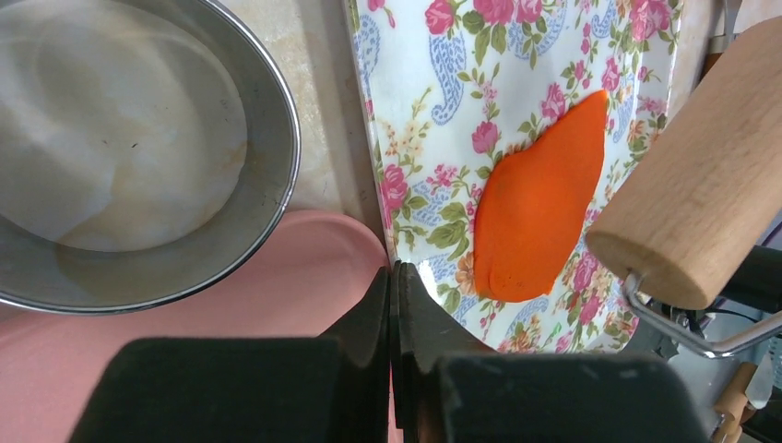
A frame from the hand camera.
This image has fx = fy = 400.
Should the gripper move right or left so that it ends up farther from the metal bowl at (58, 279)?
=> right
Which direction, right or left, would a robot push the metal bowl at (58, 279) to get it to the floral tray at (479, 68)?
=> right
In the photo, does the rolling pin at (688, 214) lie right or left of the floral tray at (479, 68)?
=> right
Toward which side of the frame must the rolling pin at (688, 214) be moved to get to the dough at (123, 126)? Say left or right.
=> left
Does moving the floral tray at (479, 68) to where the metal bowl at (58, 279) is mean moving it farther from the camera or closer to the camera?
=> closer
